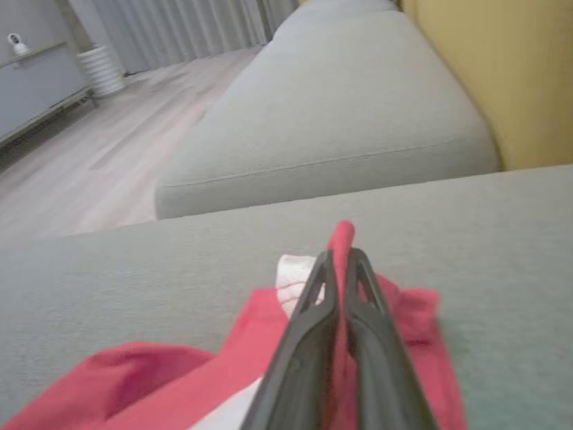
[request] camera to the spot at pixel [8, 341] distance pls
Measure in cm. Reply in plain English.
[reply] About 30.1cm.
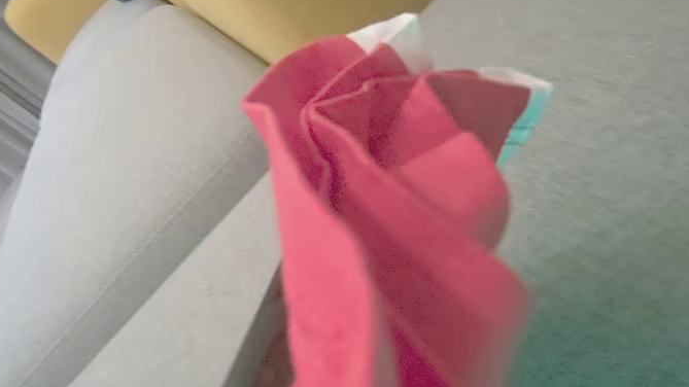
[request] camera to the spot at pixel [8, 372] distance pls
Measure in cm. Reply in plain English.
[reply] About 52.8cm.
